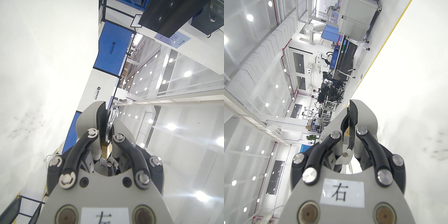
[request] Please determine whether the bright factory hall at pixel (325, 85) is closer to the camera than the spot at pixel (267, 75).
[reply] nope
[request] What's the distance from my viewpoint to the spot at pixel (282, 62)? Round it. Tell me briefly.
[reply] That's 4.8 m.
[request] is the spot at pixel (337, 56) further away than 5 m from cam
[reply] nope
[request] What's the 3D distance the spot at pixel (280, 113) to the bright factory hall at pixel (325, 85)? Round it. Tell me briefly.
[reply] It's about 3.0 m.
